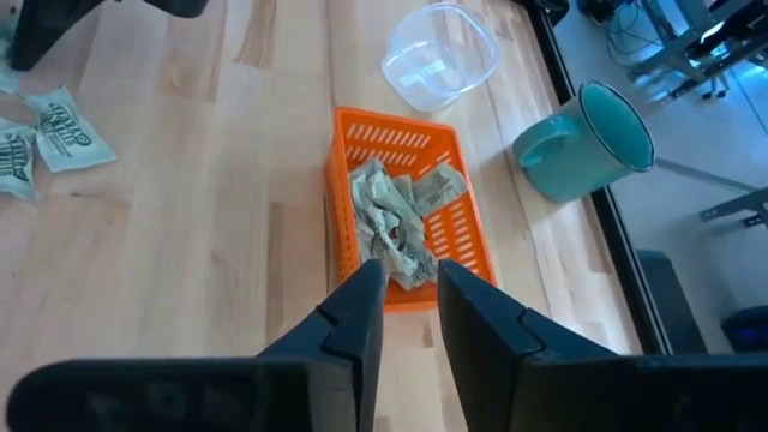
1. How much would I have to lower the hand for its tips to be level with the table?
7.0 inches
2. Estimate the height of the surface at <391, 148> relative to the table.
1.0 inches
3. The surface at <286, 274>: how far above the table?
0.0 inches
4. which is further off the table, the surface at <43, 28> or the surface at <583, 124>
the surface at <583, 124>
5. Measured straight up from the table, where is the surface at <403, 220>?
0.9 inches
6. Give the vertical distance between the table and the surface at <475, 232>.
2.0 inches
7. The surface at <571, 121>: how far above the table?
3.2 inches
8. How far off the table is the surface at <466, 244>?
1.6 inches
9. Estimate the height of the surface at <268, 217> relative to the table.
0.0 inches
